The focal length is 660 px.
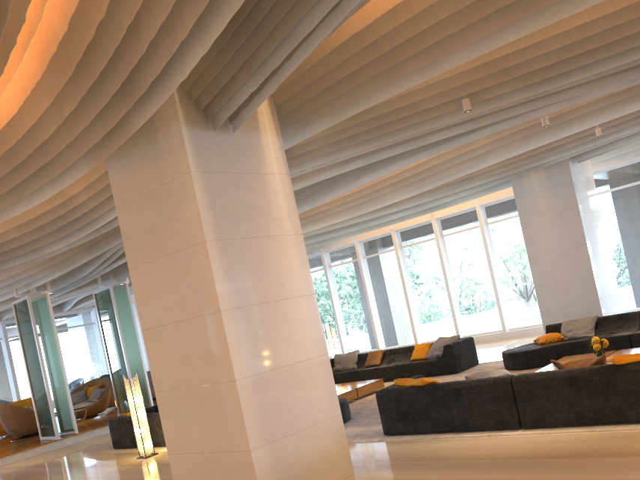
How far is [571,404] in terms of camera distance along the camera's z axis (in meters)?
6.38

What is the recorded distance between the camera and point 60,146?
6404 millimetres

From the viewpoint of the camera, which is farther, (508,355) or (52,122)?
(508,355)

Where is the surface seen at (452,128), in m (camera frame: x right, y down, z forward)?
(1.67, -1.40, 8.41)

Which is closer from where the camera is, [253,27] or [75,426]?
[253,27]

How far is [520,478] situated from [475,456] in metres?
1.00

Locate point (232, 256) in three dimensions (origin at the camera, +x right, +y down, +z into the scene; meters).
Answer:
(-0.79, 0.16, 6.06)

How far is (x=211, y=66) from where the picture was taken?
5632 millimetres

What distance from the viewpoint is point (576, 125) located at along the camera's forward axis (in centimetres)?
991

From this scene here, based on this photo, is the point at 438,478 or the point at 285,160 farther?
the point at 285,160

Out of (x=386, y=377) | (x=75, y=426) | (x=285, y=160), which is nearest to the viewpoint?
(x=285, y=160)

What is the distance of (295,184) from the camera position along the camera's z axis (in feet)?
32.1

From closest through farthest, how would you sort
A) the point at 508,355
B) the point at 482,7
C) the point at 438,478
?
the point at 482,7 < the point at 438,478 < the point at 508,355

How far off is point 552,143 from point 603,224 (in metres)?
3.01

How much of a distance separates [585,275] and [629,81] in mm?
5800

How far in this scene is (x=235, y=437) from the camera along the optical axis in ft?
19.0

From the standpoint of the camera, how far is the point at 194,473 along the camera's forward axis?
6.23m

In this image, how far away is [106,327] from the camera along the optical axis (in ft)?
54.3

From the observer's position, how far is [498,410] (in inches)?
272

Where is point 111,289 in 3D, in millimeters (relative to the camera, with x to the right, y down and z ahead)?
(-5012, 1207, 16150)

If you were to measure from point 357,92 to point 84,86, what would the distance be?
2.43m

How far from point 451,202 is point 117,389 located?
941 cm

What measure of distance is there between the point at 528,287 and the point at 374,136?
9.81 meters
